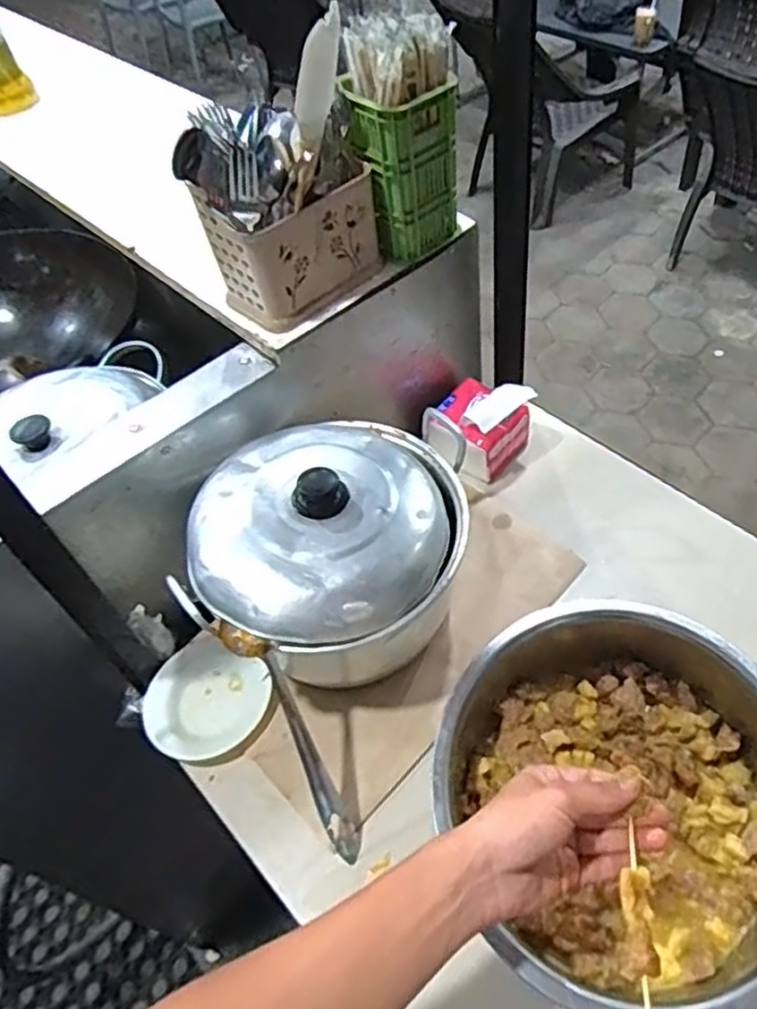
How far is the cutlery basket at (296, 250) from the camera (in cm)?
70.5
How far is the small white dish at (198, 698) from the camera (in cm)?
70.3
